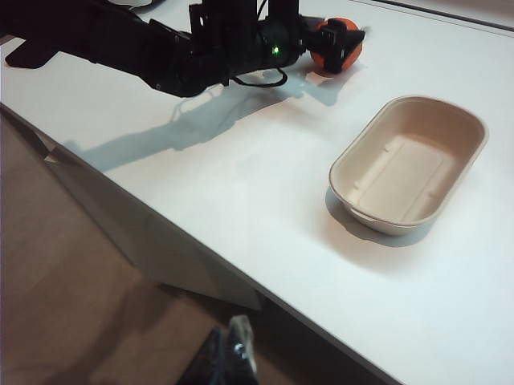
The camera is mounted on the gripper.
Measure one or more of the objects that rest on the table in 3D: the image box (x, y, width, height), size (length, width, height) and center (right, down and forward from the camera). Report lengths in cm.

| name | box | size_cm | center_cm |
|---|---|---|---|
| beige rectangular bowl | [329, 96, 158, 139] | [18.9, 11.0, 4.8] | [15.9, -2.6, 39.8] |

